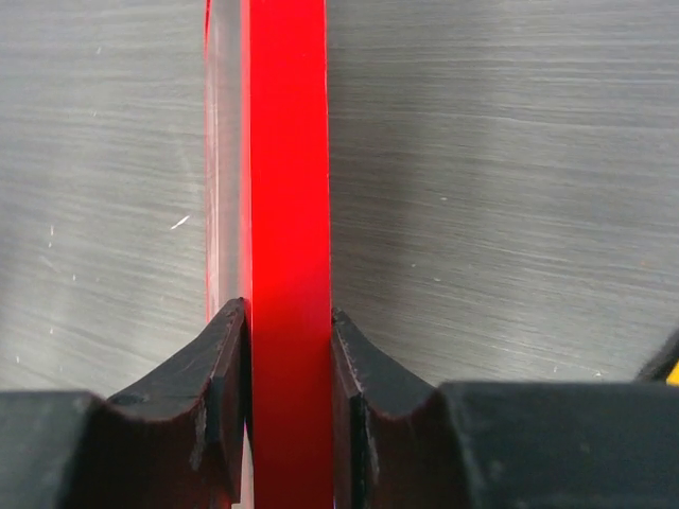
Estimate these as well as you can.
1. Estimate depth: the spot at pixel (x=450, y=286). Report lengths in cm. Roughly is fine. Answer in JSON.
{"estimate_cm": 37}
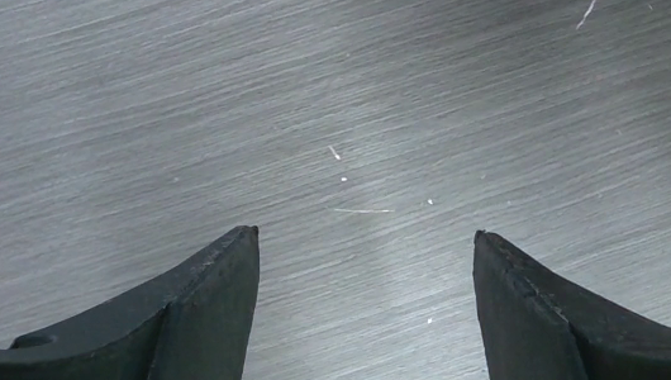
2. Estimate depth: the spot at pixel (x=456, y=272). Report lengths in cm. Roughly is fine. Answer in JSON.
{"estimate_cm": 34}
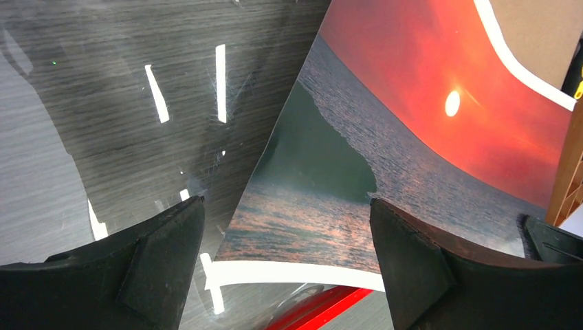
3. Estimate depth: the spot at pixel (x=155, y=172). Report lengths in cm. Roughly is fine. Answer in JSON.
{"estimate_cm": 17}
